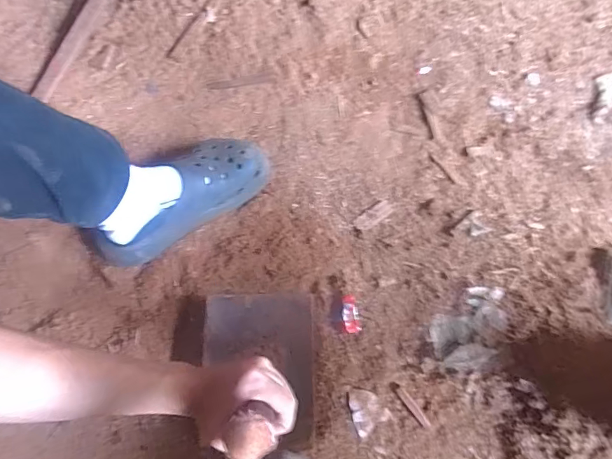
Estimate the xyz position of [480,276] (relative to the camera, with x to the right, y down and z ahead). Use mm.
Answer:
(247, 66, 616)

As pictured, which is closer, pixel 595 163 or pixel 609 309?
pixel 609 309

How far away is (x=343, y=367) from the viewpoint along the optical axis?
582 mm

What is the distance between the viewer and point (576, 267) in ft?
2.023

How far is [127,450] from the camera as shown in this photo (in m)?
0.560

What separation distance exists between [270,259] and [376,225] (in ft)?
0.545

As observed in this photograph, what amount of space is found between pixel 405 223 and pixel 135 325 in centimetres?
40.9

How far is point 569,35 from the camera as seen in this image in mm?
739

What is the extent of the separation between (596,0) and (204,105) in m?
0.696

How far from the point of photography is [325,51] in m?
0.730

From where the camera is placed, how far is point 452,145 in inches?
27.38

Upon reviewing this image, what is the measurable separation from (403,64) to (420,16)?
9.7cm

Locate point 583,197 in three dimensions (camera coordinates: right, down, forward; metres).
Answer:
(0.430, -0.050, 0.675)

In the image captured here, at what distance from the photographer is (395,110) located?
0.712 metres

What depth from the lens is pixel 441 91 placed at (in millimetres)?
716

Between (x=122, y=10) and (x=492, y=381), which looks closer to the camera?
(x=492, y=381)

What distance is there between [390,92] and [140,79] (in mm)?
407

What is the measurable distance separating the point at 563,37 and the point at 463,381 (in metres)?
0.595

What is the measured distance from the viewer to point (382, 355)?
0.586 meters

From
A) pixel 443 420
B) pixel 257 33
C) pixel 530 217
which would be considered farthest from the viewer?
pixel 257 33

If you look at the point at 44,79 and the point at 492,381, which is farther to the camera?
the point at 44,79

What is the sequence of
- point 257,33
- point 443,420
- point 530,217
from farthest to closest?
point 257,33 → point 530,217 → point 443,420

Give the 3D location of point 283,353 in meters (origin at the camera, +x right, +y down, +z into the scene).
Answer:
(-0.028, 0.154, 0.541)
